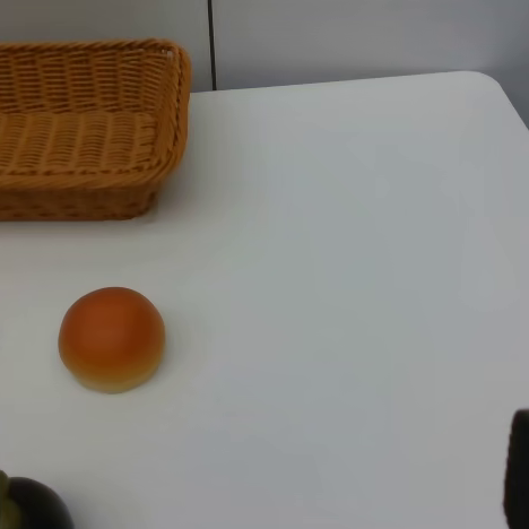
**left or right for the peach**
The lateral correction needed for the peach is to the left.

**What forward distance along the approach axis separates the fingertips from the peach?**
The gripper's remaining advance to be level with the peach is 26.8 cm.

